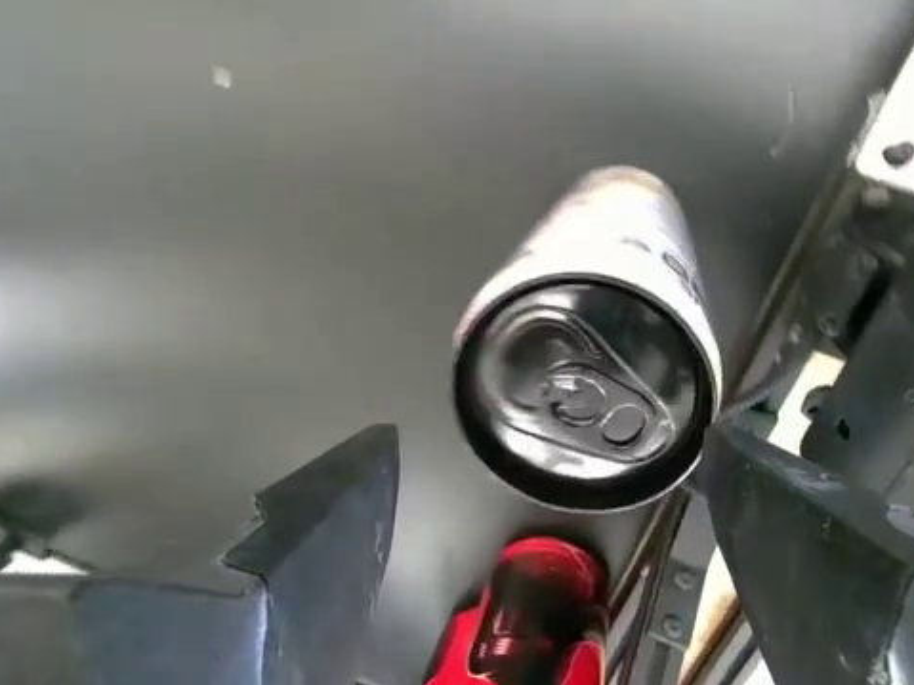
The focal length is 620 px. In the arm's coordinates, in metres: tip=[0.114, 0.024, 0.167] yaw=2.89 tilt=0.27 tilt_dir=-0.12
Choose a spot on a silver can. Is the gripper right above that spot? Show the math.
Silver can: pixel (586, 353)
Where the gripper would land: (578, 374)
Gap right in the picture: about 0.002 m
Gap up in the picture: about 0.005 m
Picture right, in the arm's axes = (cos(yaw), sin(yaw)) = (cos(2.89), sin(2.89)) = (-0.969, 0.249)
Picture up, in the arm's axes = (-sin(yaw), cos(yaw)) = (-0.249, -0.969)
Move = gap right * picture right + gap up * picture up = 0.002 * (-0.969, 0.249) + 0.005 * (-0.249, -0.969) = (-0.003, -0.004) m
Goal = tip + move = (0.114, 0.024) + (-0.003, -0.004) = (0.111, 0.020) m
Length of the move = sqrt((-0.003)^2 + (-0.004)^2) = 0.005 m
Lined up (within 0.02 m)? 0.005 < 0.02, so yes
